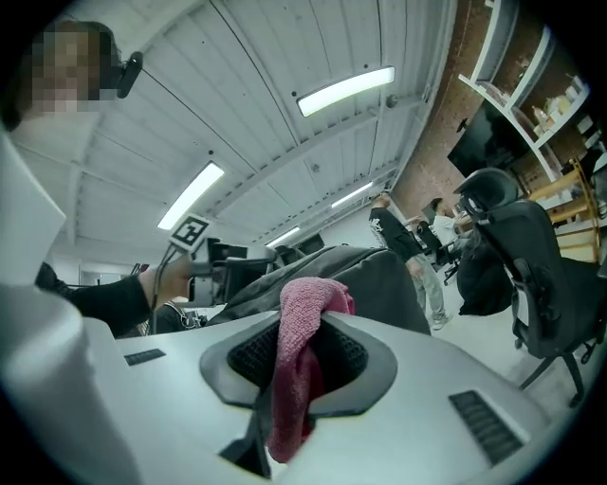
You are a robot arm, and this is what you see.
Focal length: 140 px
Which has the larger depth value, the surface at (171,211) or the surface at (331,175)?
The surface at (331,175)
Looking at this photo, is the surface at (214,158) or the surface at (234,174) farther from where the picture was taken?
The surface at (234,174)
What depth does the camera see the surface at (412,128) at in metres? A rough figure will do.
About 2.2 meters
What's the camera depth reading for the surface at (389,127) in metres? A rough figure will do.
About 2.2 meters
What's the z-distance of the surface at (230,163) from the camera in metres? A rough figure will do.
About 1.7 meters
